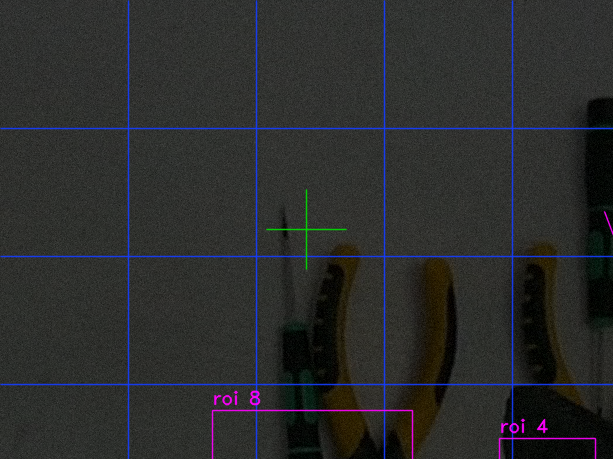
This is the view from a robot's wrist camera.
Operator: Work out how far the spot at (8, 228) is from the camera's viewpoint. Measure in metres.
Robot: 0.350 m
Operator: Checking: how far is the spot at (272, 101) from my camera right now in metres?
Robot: 0.382 m
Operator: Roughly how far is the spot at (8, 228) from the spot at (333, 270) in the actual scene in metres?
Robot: 0.127 m
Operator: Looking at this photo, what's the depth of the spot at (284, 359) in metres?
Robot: 0.351 m
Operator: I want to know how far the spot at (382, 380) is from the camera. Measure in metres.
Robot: 0.362 m
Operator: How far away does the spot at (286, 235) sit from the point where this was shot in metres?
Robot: 0.368 m
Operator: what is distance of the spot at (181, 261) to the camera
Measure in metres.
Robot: 0.359 m
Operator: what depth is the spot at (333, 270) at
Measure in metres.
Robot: 0.356 m
